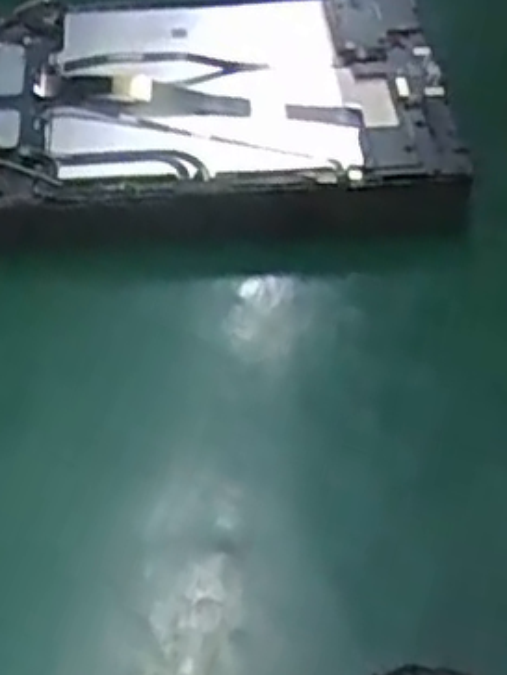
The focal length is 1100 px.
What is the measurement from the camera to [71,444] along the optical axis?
1.322ft

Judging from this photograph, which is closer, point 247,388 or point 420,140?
point 247,388

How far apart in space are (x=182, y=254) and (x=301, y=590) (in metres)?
0.153

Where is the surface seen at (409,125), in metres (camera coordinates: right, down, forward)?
(0.069, -0.094, 0.483)

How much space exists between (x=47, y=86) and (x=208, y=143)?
0.082 meters

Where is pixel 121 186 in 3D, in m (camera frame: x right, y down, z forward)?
(-0.055, -0.064, 0.454)

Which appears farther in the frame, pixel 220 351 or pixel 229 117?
pixel 229 117

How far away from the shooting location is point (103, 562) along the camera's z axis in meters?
0.372

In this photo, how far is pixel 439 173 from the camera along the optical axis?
0.461 meters

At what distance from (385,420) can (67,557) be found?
0.414 feet

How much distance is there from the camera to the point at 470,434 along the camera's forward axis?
0.411m

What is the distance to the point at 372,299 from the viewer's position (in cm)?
44.9

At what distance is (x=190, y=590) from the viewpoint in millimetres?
365

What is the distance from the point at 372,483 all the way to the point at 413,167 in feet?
0.462

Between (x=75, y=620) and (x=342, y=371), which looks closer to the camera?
(x=75, y=620)

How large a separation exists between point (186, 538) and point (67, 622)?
4.8 cm

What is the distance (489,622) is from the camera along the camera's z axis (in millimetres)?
362

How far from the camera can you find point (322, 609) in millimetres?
363

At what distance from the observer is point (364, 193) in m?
0.460

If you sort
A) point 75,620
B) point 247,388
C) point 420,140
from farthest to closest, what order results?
point 420,140
point 247,388
point 75,620

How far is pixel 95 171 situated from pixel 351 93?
12.6 centimetres

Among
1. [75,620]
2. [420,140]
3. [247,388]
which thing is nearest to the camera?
[75,620]

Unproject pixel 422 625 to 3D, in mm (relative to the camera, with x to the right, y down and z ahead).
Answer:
(53, 92, 362)
